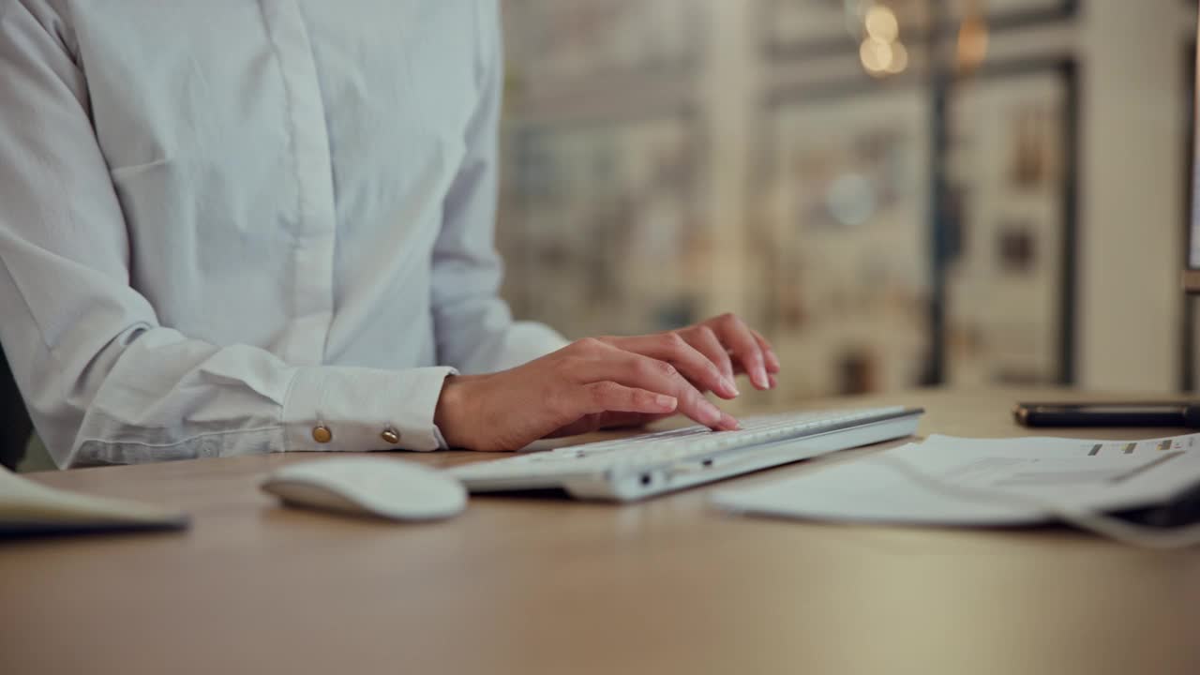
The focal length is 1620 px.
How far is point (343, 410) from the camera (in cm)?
102.4
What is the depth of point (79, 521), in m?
0.735
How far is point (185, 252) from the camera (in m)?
1.169
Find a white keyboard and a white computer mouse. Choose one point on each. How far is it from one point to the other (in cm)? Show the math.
White keyboard: at (688, 454), depth ~ 81.5 cm
White computer mouse: at (369, 487), depth ~ 75.8 cm
Offset across the image ~ 15.2 cm
Depth offset = 81.5 - 75.8 = 5.7 cm
Total distance = sqrt(offset across the image**2 + depth offset**2) = sqrt(15.2**2 + 5.7**2) = 16.2 cm
